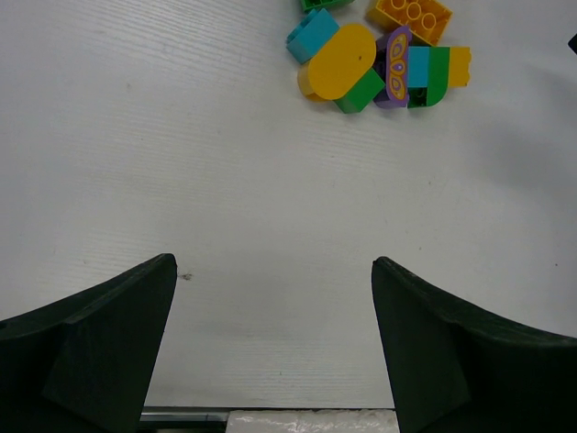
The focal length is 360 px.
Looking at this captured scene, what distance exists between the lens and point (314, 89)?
0.909 feet

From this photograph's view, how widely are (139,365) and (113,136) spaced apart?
219 millimetres

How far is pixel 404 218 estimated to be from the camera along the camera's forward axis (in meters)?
0.356

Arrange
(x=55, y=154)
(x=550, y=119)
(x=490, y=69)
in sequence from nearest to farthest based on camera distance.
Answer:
(x=55, y=154), (x=490, y=69), (x=550, y=119)

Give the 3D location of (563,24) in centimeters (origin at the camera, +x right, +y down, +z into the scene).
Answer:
(26.5, -18.5, 34.9)

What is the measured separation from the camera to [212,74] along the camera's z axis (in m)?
0.286

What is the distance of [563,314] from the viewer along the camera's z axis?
43.8 cm

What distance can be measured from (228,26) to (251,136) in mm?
86

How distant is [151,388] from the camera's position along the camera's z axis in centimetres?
33.4

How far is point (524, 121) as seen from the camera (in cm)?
36.3

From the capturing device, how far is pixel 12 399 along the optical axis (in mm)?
61

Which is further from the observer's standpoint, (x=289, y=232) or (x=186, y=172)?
(x=289, y=232)

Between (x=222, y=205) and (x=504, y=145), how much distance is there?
0.944ft

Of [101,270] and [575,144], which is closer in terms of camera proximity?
[101,270]

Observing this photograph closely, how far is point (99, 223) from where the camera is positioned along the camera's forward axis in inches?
11.45

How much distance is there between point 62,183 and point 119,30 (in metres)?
0.124

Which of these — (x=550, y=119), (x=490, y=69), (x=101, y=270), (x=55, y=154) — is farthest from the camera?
(x=550, y=119)

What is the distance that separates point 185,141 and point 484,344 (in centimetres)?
27.1

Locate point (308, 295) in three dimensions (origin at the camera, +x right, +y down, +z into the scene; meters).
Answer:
(0.020, 0.078, 0.350)

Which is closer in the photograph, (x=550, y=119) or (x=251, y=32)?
(x=251, y=32)

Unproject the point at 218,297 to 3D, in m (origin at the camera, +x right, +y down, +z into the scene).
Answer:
(-0.064, 0.075, 0.329)

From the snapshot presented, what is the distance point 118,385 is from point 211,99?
0.239 meters

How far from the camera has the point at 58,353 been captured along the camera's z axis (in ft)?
0.237
